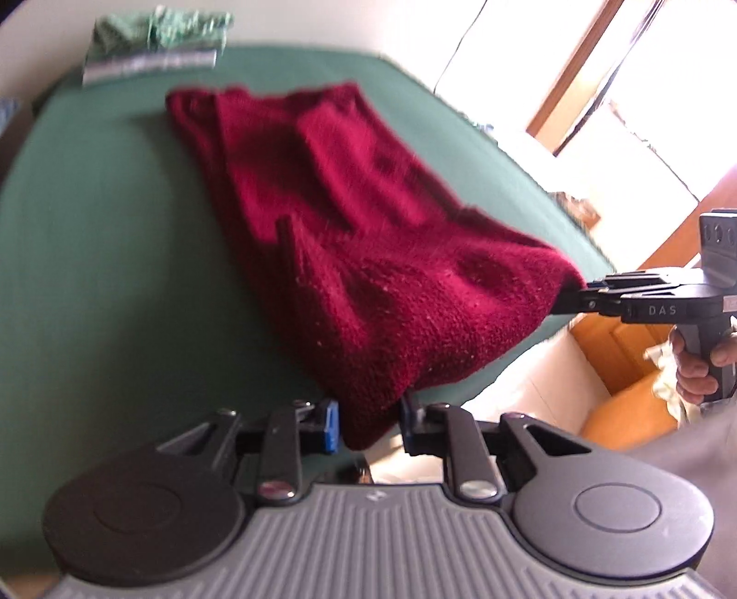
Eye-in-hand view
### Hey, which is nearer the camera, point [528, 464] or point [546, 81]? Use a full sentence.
Of point [528, 464] and point [546, 81], the shallower in depth is point [528, 464].

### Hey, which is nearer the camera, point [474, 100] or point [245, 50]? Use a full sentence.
Of point [474, 100] and point [245, 50], the shallower in depth is point [245, 50].

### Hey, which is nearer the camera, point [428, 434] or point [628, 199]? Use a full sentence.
Of point [428, 434] and point [628, 199], the shallower in depth is point [428, 434].

